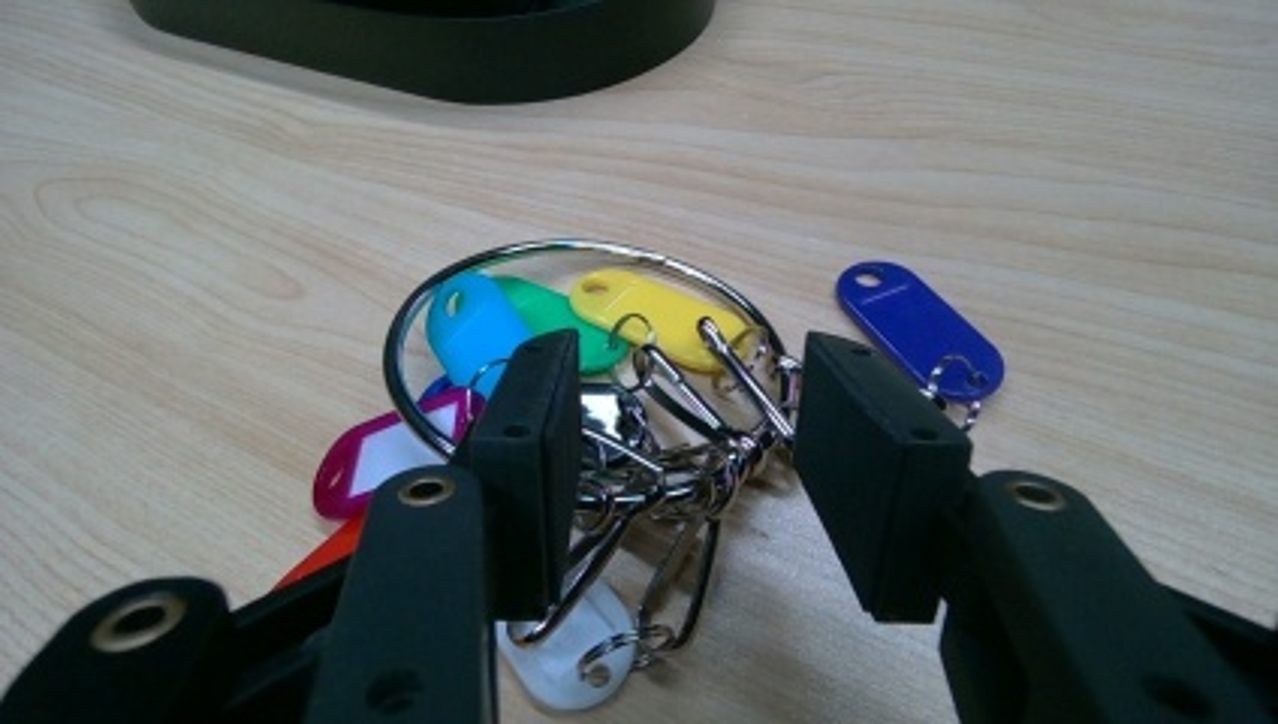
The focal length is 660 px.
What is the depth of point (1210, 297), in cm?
16.0
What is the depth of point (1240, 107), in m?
0.205
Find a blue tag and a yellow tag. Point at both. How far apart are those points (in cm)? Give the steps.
Blue tag: at (917, 327), depth: about 15.3 cm
Yellow tag: at (613, 294), depth: about 16.5 cm
Difference across the image: about 7.2 cm
Depth difference = 16.5 - 15.3 = 1.2 cm
Total distance = sqrt(difference across the image^2 + depth difference^2) = sqrt(7.2^2 + 1.2^2) = 7.3 cm
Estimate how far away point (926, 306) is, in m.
0.157
